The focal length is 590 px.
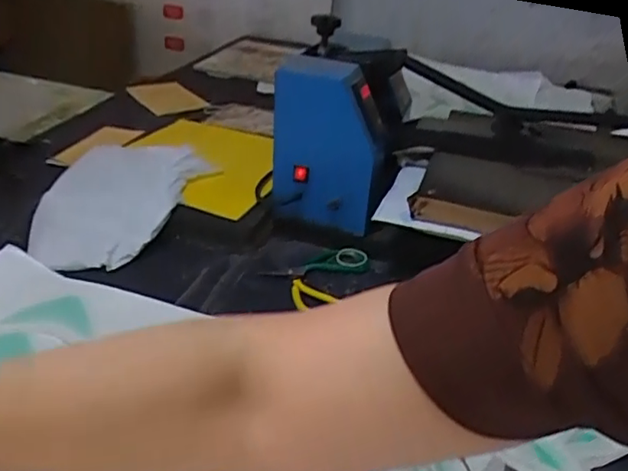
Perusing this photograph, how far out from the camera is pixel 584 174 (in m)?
0.897

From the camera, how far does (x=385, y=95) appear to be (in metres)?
0.920

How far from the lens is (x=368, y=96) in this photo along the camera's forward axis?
2.924ft

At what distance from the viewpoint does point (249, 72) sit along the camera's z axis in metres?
1.726

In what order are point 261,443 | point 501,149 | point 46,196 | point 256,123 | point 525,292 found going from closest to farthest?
point 525,292
point 261,443
point 501,149
point 46,196
point 256,123

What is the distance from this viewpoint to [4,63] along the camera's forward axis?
2353 millimetres

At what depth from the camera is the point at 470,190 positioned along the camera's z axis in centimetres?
86.5

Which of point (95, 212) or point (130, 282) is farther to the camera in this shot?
point (95, 212)

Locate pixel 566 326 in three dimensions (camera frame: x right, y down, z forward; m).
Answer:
(0.098, 0.035, 0.229)

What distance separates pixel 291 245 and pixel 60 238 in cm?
41.6

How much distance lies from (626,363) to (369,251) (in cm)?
72.7

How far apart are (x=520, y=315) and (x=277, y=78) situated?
716 millimetres

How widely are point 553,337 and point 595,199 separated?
57 mm

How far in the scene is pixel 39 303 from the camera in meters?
0.810

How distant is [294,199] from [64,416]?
2.199 feet

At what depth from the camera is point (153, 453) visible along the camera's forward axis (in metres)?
0.298

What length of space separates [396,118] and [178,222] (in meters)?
0.392

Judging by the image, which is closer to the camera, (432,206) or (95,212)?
(432,206)

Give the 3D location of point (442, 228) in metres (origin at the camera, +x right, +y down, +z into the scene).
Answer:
(0.180, -0.010, 0.828)

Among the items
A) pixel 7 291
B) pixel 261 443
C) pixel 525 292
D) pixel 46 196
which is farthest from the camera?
pixel 46 196

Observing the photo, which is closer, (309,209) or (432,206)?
(432,206)

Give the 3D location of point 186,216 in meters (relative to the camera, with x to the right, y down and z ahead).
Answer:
(-0.206, -0.030, 0.952)

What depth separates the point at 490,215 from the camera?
2.747 ft
